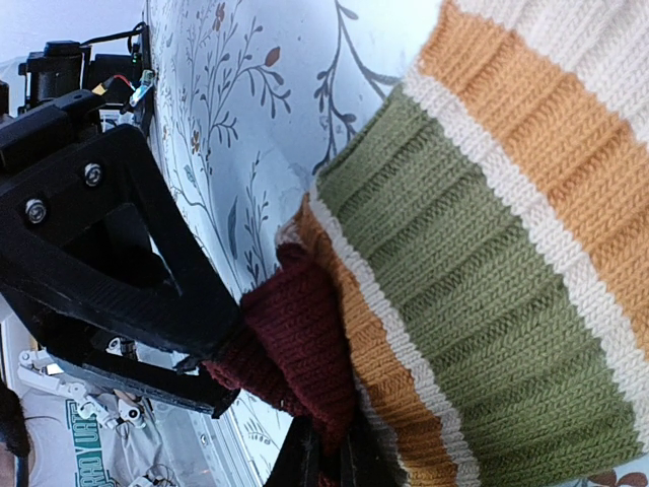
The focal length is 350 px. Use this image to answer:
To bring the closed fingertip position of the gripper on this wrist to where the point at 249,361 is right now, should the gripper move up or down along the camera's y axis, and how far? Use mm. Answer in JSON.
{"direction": "up", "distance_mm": 21}

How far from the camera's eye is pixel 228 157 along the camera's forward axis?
15.6 cm

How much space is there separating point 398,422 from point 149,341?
6.1cm

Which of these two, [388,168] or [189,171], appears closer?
[388,168]

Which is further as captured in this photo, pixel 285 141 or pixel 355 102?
pixel 285 141

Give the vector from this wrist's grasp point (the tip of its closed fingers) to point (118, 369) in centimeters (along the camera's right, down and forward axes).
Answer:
(-7.4, -0.7, 0.7)

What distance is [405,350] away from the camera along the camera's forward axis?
6.7 cm

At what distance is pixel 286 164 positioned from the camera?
0.117 meters

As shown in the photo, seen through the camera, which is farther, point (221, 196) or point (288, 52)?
point (221, 196)

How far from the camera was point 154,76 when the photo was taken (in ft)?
0.991

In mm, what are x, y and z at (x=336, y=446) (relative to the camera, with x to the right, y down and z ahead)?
(2, 51, 75)

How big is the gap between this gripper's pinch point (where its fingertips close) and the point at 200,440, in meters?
0.240

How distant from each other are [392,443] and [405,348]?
2.9 centimetres

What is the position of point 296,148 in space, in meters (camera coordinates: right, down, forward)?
(-0.010, -0.031, 0.112)

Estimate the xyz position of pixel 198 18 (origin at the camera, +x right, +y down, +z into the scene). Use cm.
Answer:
(-8.9, -15.4, 19.4)

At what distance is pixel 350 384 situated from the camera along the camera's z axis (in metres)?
0.080

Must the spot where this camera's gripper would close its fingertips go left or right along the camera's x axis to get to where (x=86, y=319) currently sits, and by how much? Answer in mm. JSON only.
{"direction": "left", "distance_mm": 61}

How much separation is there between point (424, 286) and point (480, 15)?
0.164ft

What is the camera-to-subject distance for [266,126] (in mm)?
126

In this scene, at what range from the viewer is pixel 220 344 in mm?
75

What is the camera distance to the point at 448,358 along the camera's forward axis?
0.059 m

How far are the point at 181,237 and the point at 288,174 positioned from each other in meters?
0.045

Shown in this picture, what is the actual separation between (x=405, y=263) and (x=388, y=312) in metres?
0.011

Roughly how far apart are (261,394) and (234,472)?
183 mm

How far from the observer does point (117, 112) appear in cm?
32.6

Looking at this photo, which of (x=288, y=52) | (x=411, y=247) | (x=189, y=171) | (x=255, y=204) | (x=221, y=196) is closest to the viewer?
(x=411, y=247)

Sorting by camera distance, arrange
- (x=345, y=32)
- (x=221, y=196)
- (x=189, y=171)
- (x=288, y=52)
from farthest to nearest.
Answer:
(x=189, y=171), (x=221, y=196), (x=288, y=52), (x=345, y=32)
